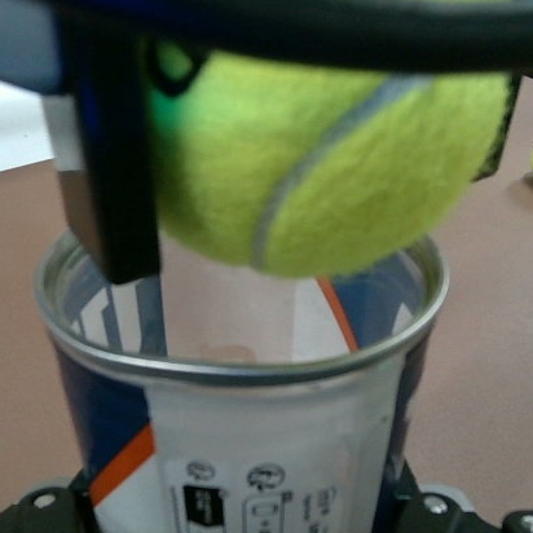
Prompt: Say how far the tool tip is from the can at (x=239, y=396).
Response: Roughly 9.9 cm

